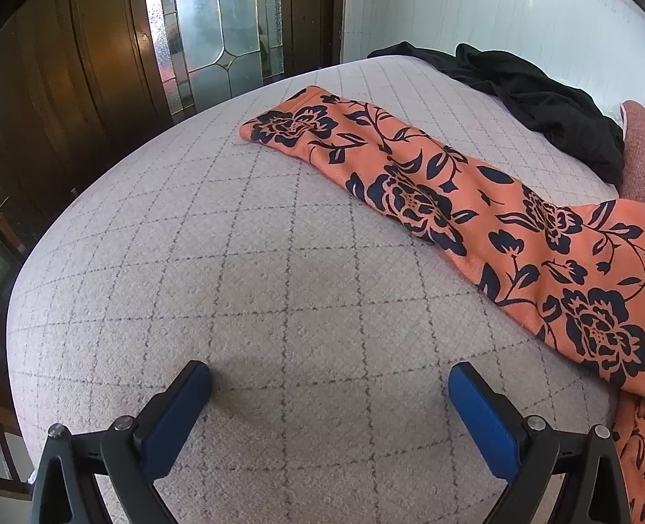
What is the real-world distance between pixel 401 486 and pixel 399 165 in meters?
0.189

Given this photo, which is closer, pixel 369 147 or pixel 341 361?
pixel 341 361

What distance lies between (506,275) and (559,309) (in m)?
0.040

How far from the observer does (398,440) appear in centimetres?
8.8

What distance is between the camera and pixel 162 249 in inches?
5.47

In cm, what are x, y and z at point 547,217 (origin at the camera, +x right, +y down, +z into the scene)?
(18.3, -4.0, 17.2)

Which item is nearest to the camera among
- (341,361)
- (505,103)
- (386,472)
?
(386,472)

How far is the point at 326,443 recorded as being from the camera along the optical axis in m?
0.088

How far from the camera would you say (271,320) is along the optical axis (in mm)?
117

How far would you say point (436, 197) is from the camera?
17.0 centimetres

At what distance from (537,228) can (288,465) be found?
0.669ft

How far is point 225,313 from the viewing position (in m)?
0.118

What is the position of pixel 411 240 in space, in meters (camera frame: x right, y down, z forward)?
(0.049, -0.012, 0.148)

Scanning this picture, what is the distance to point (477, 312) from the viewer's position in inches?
4.84

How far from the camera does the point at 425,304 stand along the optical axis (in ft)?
0.410

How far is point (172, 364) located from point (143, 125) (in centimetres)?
59.5

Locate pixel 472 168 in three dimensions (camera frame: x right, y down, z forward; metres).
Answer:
(0.122, -0.079, 0.196)

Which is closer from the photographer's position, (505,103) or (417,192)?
(417,192)

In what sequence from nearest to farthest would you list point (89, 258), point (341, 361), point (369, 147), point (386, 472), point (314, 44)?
point (386, 472), point (341, 361), point (89, 258), point (369, 147), point (314, 44)

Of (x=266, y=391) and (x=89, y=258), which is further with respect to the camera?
(x=89, y=258)

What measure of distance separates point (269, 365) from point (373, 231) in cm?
8.8

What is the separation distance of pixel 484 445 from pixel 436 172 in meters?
0.172

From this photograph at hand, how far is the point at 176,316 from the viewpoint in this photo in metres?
0.116
